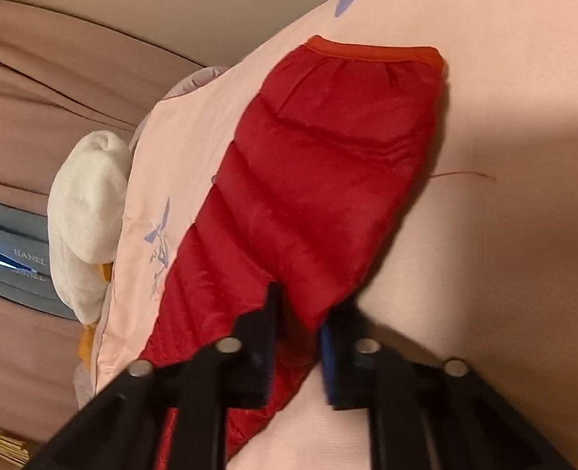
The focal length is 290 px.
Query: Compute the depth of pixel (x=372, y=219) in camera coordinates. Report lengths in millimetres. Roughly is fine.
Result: about 92 mm
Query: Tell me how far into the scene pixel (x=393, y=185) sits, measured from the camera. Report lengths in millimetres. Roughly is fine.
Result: about 90 mm
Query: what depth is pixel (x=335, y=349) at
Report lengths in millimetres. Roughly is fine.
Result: about 80 mm
